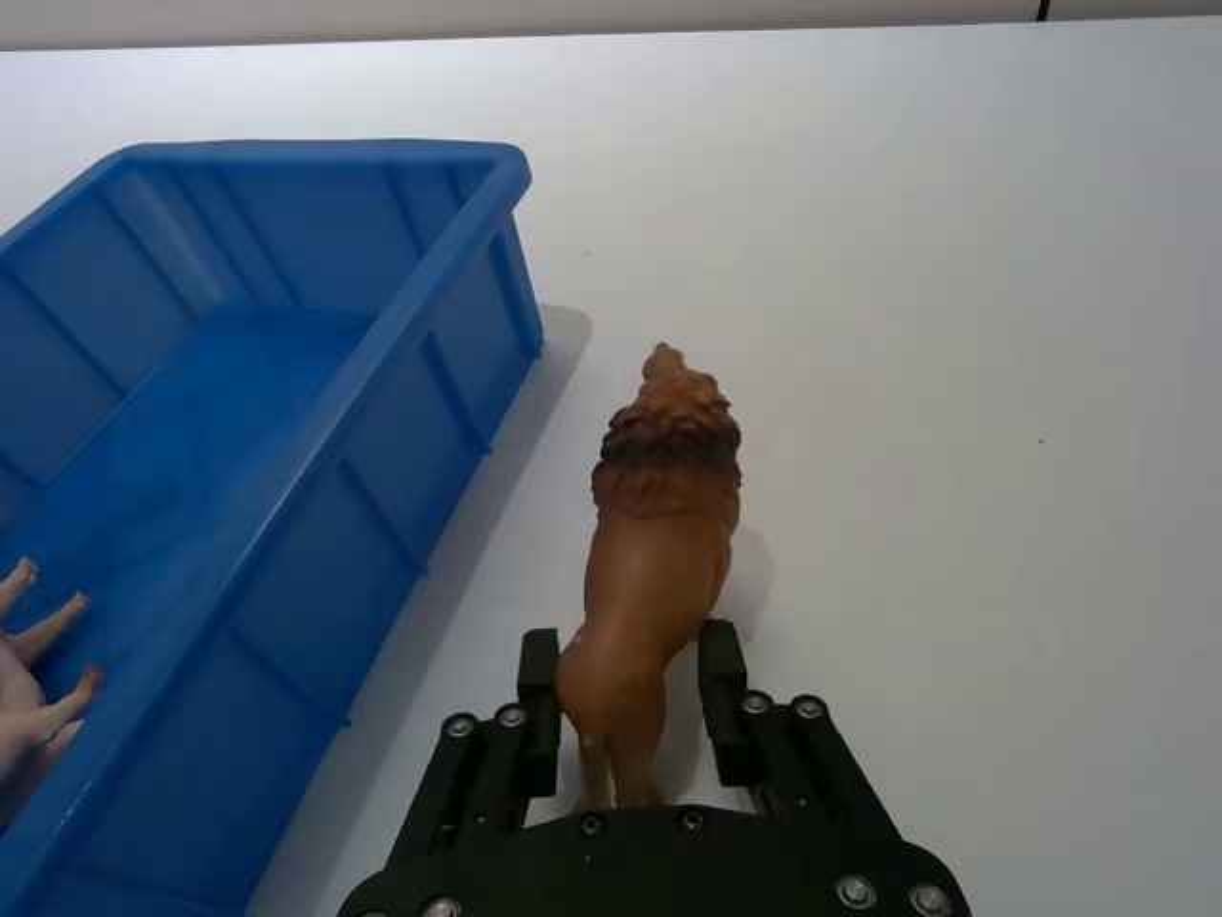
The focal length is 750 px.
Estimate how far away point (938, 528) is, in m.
0.209
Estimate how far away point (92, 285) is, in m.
0.278
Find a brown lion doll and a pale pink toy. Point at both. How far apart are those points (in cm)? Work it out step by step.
Brown lion doll: at (659, 535), depth ≈ 16.3 cm
Pale pink toy: at (31, 648), depth ≈ 21.8 cm
Difference in the image plane ≈ 18.4 cm
Depth difference = 21.8 - 16.3 = 5.5 cm
Distance = √(difference in the image plane² + depth difference²) = √(18.4² + 5.5²) = 19.2 cm
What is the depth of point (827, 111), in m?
0.359
